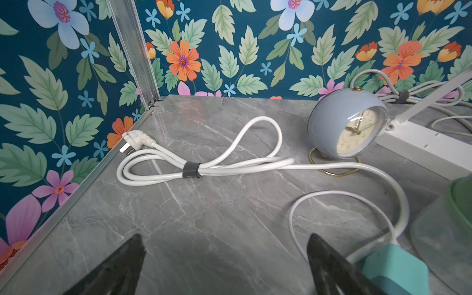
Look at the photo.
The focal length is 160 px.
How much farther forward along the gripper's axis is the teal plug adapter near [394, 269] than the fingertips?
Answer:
0.9cm.
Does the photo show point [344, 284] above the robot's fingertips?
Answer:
No.
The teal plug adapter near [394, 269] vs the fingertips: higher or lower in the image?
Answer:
Lower.
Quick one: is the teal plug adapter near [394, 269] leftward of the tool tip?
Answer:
No.
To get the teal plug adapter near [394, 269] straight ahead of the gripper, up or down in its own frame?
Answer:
Down.
